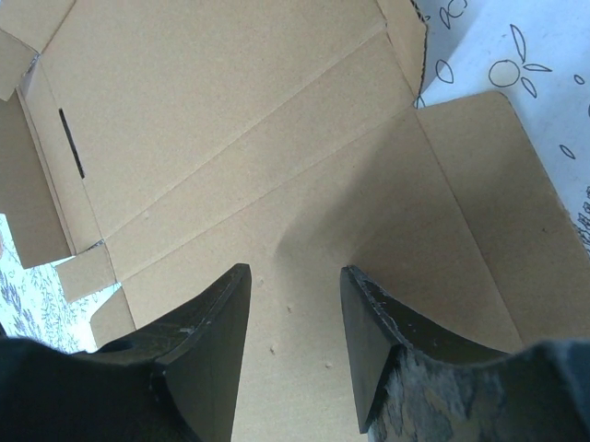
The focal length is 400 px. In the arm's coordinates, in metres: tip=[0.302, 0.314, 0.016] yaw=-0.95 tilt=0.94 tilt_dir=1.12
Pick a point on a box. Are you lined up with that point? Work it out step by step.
Box: pixel (208, 137)
Spot straight below the gripper: (313, 268)
Error right in the picture ≈ -0.054 m
Error up in the picture ≈ 0.056 m
Picture right, in the arm's axes = (cos(yaw), sin(yaw)) = (cos(-0.95), sin(-0.95)) = (0.582, -0.813)
Picture up, in the arm's axes = (-sin(yaw), cos(yaw)) = (0.813, 0.582)
Move = error right × picture right + error up × picture up = -0.054 × (0.582, -0.813) + 0.056 × (0.813, 0.582) = (0.014, 0.076) m
Goal = tip + move = (0.302, 0.314) + (0.014, 0.076) = (0.316, 0.390) m
Distance to move = √(0.014² + 0.076²) = 0.077 m
Lined up (within 0.02 m)? 0.077 ≥ 0.02, so no
